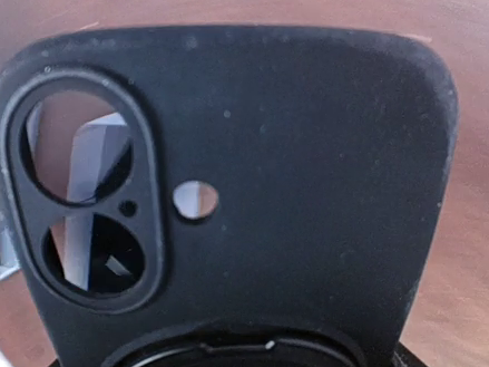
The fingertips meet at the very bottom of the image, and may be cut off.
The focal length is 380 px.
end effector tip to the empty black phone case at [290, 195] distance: 62 mm.
